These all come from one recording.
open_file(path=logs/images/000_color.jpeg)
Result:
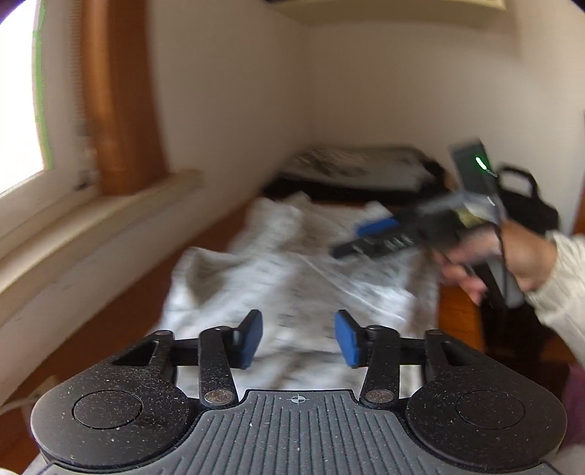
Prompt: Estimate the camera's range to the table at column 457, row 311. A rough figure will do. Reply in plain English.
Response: 25 cm, roughly.

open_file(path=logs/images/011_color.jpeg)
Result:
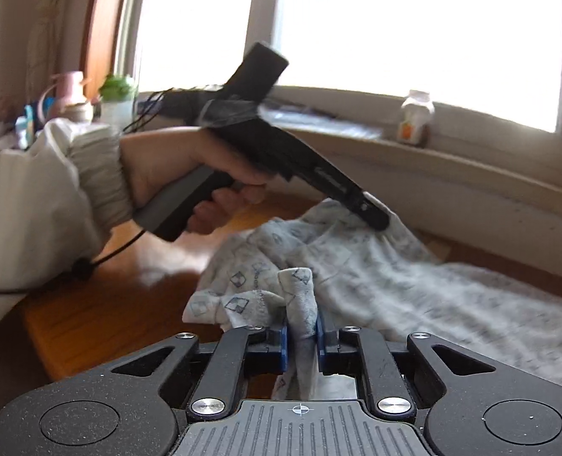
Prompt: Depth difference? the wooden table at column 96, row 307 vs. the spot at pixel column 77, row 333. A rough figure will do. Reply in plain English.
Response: The gap is 3 cm.

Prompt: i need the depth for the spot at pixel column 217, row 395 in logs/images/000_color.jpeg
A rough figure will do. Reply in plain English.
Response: The spot at pixel column 217, row 395 in logs/images/000_color.jpeg sits about 6 cm away.

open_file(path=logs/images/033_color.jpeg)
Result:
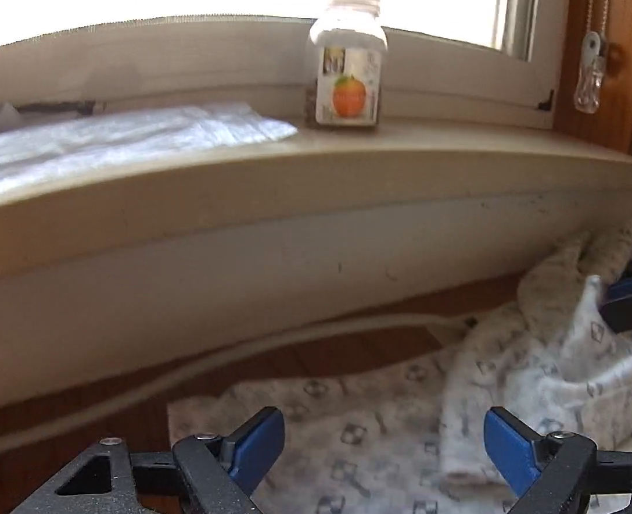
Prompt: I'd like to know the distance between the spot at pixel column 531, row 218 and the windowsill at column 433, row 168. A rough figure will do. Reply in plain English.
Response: I'd say 16 cm.

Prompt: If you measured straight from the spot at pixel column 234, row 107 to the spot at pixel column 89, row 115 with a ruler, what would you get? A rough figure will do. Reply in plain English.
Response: The distance is about 9 cm.

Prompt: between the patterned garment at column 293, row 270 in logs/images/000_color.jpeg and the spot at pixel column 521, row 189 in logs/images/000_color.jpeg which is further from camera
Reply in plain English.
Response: The spot at pixel column 521, row 189 in logs/images/000_color.jpeg is the farther one.

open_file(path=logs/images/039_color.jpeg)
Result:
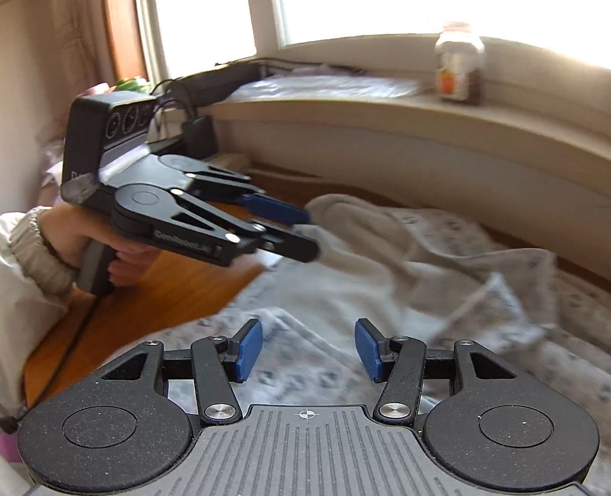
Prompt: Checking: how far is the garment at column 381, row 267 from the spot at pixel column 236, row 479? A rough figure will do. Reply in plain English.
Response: 19 cm or so.

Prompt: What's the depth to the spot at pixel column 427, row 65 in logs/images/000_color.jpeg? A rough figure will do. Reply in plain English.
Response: Depth: 58 cm.

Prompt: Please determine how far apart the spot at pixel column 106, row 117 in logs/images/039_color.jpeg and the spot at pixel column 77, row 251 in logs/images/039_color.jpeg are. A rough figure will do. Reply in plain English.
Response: My estimate is 13 cm.

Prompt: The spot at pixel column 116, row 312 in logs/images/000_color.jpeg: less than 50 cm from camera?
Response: yes

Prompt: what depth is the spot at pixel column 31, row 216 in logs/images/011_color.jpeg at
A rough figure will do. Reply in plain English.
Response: Somewhere near 19 cm.

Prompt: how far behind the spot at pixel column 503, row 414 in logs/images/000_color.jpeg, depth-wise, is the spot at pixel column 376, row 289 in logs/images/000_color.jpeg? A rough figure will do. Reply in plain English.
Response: 21 cm.

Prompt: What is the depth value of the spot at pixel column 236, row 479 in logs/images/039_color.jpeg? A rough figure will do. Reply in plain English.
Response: The camera is 4 cm from the spot at pixel column 236, row 479 in logs/images/039_color.jpeg.

